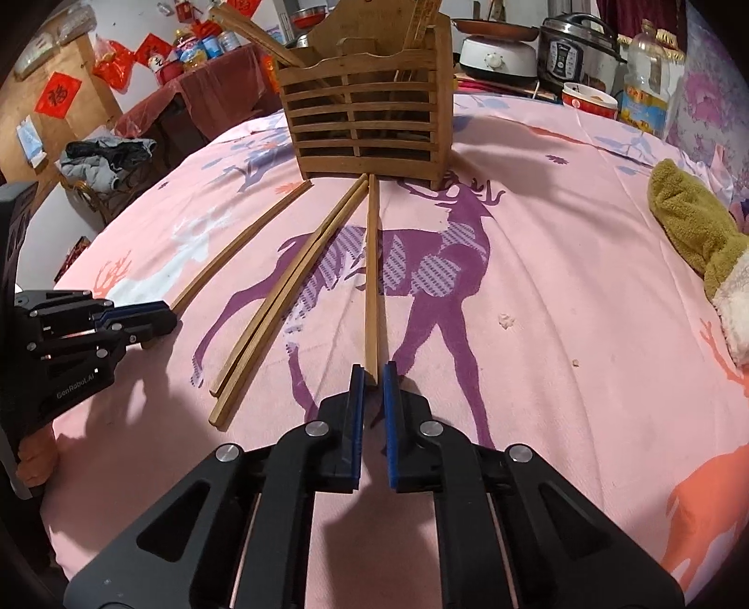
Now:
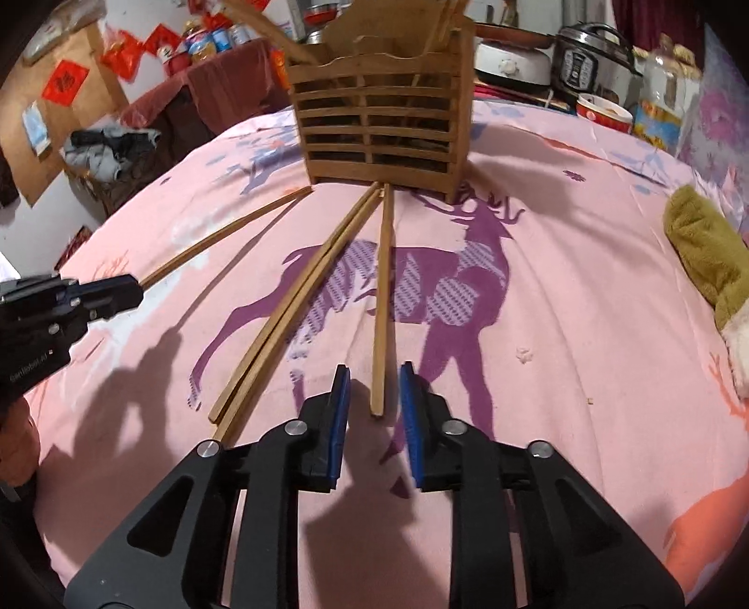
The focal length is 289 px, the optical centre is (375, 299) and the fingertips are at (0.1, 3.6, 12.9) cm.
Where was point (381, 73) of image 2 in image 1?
[364, 72]
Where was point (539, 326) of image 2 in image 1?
[520, 295]
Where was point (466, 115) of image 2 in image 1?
[447, 106]
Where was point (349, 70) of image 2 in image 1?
[334, 70]
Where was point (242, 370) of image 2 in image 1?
[240, 346]
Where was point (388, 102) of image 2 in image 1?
[372, 98]
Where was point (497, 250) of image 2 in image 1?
[478, 229]
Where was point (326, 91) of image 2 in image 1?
[313, 91]
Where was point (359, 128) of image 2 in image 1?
[346, 124]
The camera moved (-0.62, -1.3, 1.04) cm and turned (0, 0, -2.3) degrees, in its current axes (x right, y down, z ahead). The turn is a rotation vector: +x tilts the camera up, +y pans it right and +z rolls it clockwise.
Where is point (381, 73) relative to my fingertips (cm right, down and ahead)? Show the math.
In image 1: (364, 72)
Lens distortion: too large to triangulate
Depth ≈ 15.8 cm
Right of the camera ≈ 0.4 cm
Down from the camera ≈ -15.9 cm
Offset = (right, down, depth) − fingertips = (0.4, -15.9, 15.8) − (0.1, 3.6, 12.9) = (0.3, -19.5, 2.9) cm
Is that point where the fingertips would close? no
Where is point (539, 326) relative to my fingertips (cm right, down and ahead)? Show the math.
In image 1: (520, 295)
Lens distortion: too large to triangulate
Depth ≈ 12.8 cm
Right of the camera ≈ 8.3 cm
Down from the camera ≈ 1.4 cm
Offset = (right, down, depth) − fingertips = (8.3, 1.4, 12.8) − (0.1, 3.6, 12.9) = (8.2, -2.2, -0.1) cm
Is that point where the fingertips would close? no
